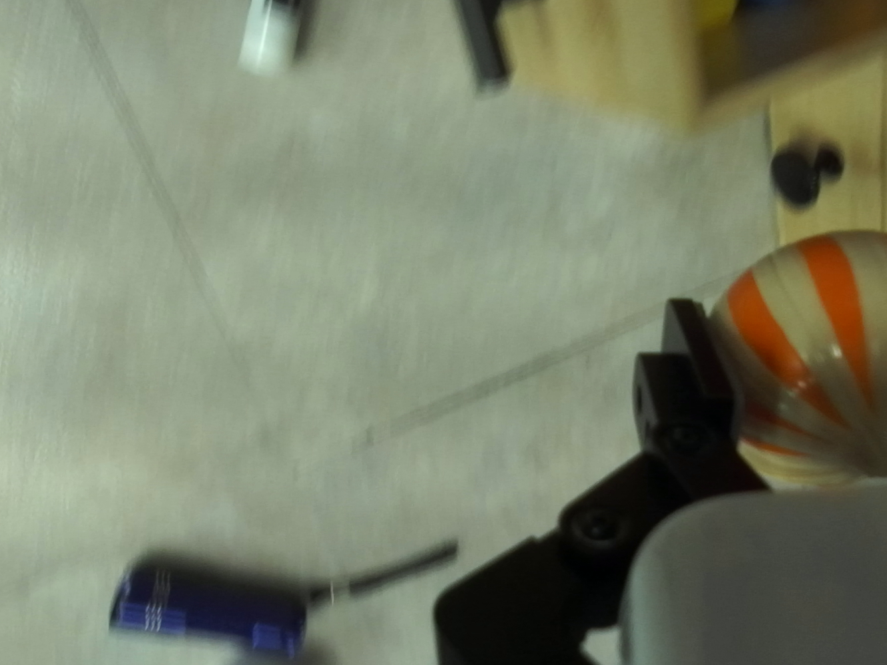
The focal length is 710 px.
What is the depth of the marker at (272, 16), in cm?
24.6
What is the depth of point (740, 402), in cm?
12.0
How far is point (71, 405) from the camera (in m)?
0.300
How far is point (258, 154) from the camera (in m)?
0.290
